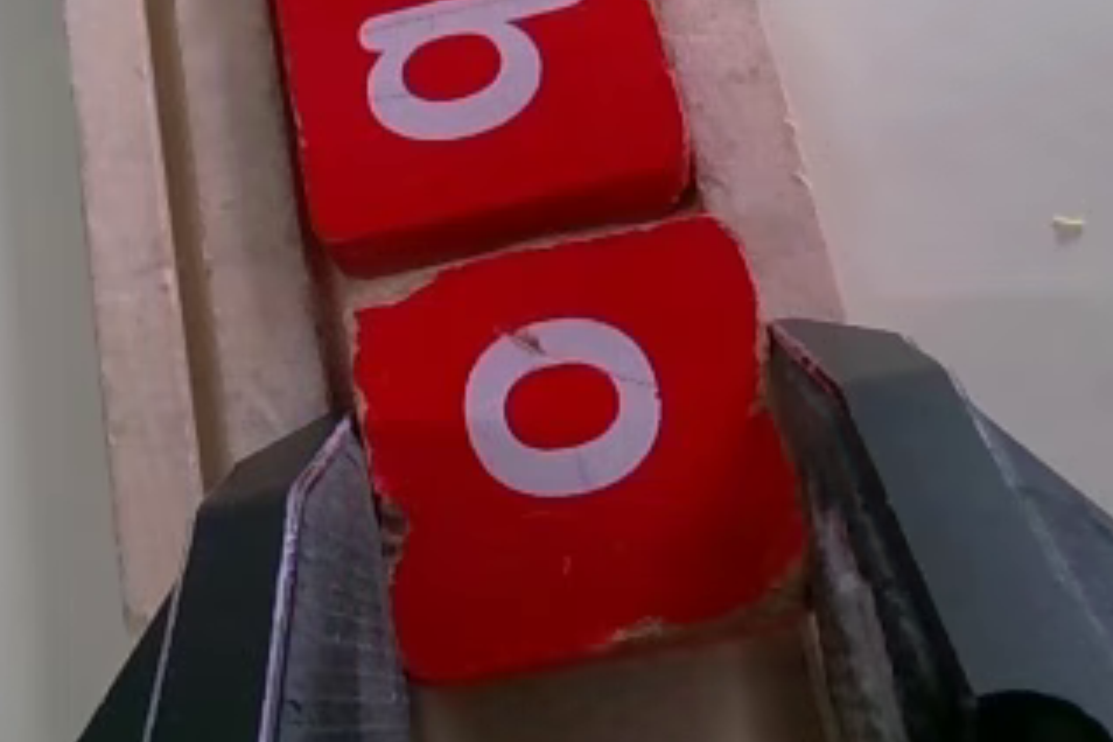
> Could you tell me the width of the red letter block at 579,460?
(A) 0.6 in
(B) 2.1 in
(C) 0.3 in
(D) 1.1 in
D
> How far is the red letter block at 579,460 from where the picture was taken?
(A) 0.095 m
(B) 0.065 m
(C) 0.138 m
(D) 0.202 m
A
